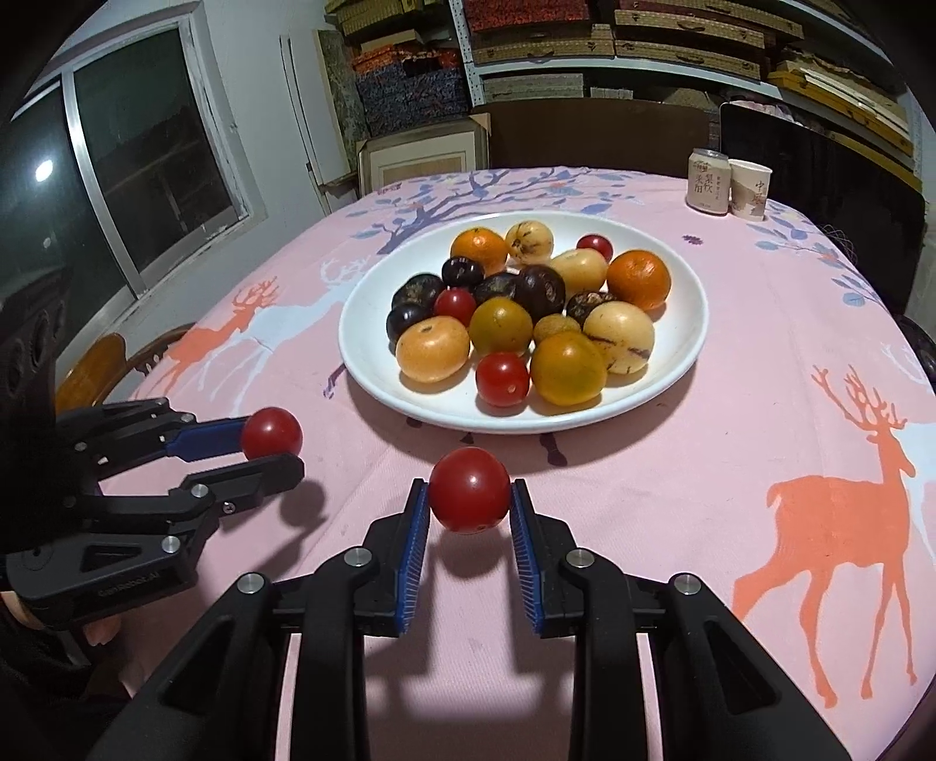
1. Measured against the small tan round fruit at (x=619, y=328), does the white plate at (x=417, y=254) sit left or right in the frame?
left
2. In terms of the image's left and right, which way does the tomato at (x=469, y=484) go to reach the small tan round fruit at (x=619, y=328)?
right
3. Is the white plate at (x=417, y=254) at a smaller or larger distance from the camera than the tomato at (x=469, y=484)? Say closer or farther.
farther
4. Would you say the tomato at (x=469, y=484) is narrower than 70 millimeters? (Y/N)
Y
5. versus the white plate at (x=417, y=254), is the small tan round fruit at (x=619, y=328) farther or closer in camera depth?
closer
